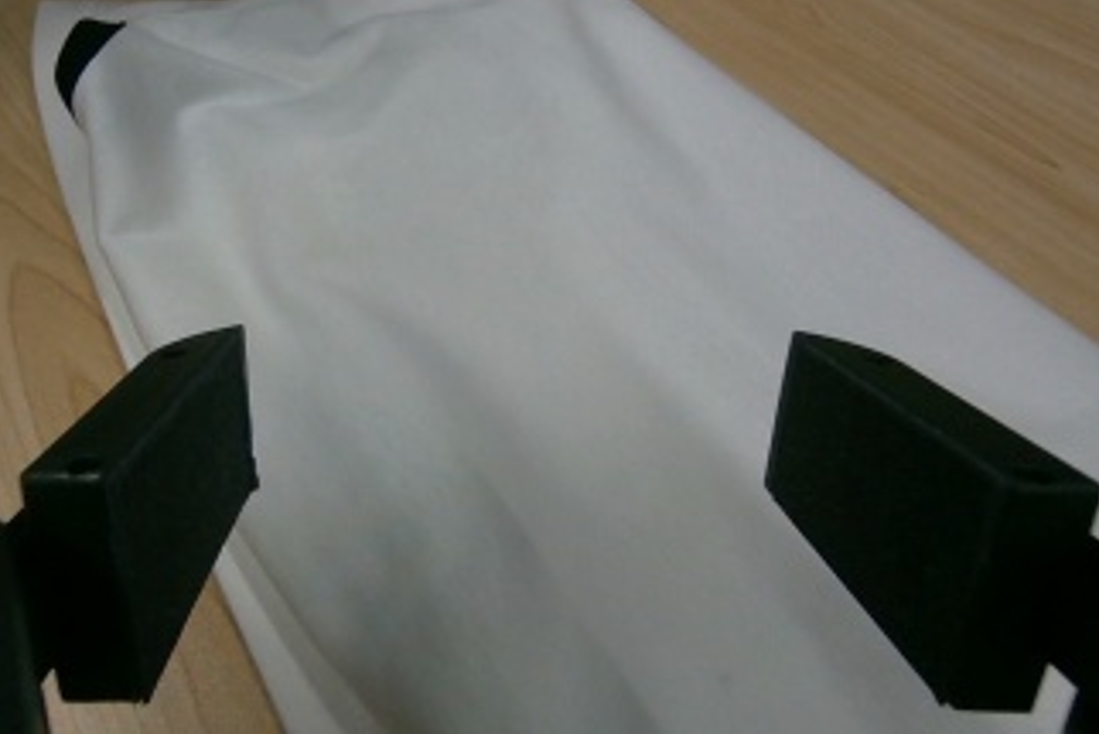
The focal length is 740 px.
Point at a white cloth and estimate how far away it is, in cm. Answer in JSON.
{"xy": [414, 165], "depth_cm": 20.9}
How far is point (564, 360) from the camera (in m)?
0.18
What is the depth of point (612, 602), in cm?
14.5
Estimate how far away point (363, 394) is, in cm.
16.9
